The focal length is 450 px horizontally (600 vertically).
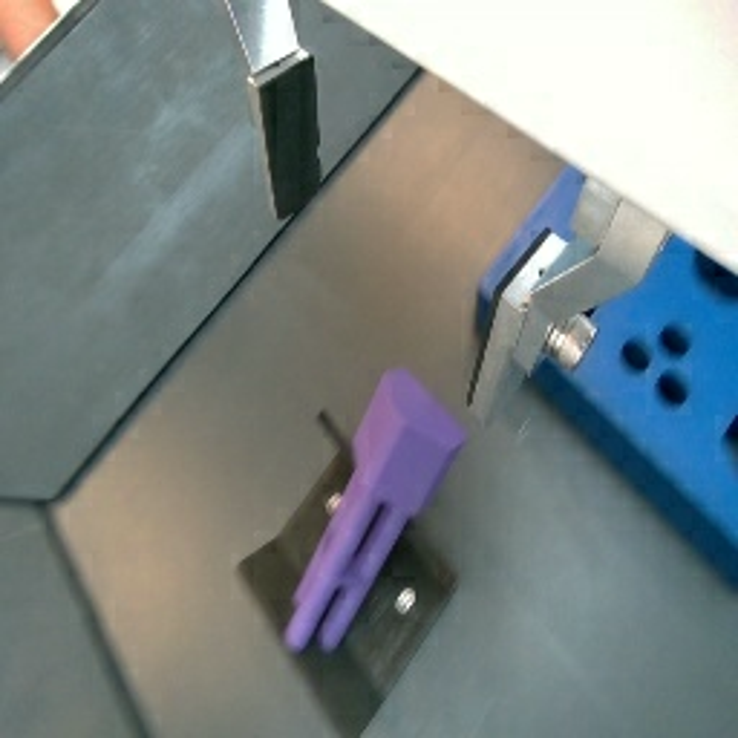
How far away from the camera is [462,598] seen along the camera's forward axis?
1.067 feet

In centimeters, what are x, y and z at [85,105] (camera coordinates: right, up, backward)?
(-23.2, 16.7, -37.5)

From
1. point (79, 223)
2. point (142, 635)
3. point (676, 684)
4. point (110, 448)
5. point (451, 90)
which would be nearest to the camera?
point (676, 684)

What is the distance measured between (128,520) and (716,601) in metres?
0.450

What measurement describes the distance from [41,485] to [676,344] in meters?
0.522

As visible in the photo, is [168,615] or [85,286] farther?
[85,286]

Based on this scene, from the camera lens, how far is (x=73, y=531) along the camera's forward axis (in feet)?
1.306

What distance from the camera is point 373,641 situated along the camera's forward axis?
12.65 inches

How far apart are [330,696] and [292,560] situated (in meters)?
0.080

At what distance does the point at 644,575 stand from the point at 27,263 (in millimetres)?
513

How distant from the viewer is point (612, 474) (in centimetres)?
33.0

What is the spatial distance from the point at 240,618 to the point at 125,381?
0.195m

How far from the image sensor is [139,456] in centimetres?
40.7

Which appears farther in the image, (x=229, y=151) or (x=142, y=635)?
(x=229, y=151)

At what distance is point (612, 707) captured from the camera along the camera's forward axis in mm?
290

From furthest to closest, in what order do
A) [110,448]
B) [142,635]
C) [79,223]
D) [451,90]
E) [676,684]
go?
[451,90] → [110,448] → [79,223] → [142,635] → [676,684]

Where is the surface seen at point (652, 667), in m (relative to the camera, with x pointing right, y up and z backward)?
(0.192, -0.147, -0.292)

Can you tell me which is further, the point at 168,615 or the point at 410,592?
the point at 168,615

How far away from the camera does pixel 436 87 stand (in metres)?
0.464

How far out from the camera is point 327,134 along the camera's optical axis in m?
0.445

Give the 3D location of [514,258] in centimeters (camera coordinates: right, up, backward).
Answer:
(11.6, 6.3, -33.7)

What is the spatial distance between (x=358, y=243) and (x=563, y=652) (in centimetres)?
30.0

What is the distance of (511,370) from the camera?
116 mm
